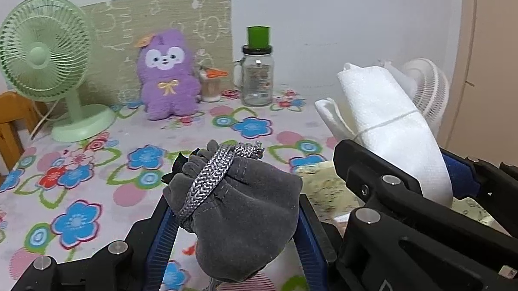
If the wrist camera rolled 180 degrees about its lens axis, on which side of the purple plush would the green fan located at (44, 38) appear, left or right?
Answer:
Right
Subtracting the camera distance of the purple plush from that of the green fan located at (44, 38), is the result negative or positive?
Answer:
Negative
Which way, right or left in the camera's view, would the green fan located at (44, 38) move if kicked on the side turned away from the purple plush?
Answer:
Right
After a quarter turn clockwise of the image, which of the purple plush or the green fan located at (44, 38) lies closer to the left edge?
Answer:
The purple plush
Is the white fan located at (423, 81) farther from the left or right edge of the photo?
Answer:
Left
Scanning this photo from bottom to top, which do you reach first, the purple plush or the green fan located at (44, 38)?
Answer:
The purple plush
